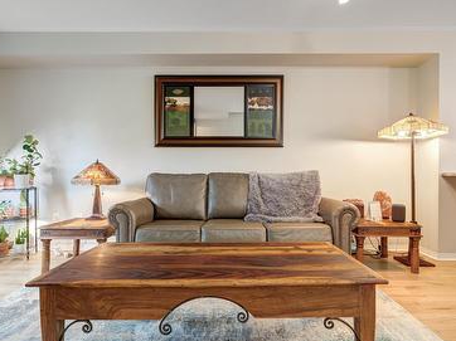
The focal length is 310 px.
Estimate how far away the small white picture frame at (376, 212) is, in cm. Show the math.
Opposite edges: (374, 201), (375, 221)
Actual size ≈ 21.0 cm
Apparent size = sqrt((375 - 374)^2 + (221 - 201)^2) = 20 px
Distance from the camera = focal length * actual size / apparent size = 310 * 21.0 / 20 = 325.5 cm
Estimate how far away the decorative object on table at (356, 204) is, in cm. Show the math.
Opposite edges: (344, 199), (363, 217)
Actual size ≈ 28.4 cm
Apparent size = sqrt((363 - 344)^2 + (217 - 199)^2) = 26 px
Distance from the camera = focal length * actual size / apparent size = 310 * 28.4 / 26 = 338.6 cm
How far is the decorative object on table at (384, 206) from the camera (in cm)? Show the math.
Opposite edges: (375, 191), (389, 218)
Actual size ≈ 33.1 cm
Apparent size = sqrt((389 - 375)^2 + (218 - 191)^2) = 30 px
Distance from the camera = focal length * actual size / apparent size = 310 * 33.1 / 30 = 342.0 cm
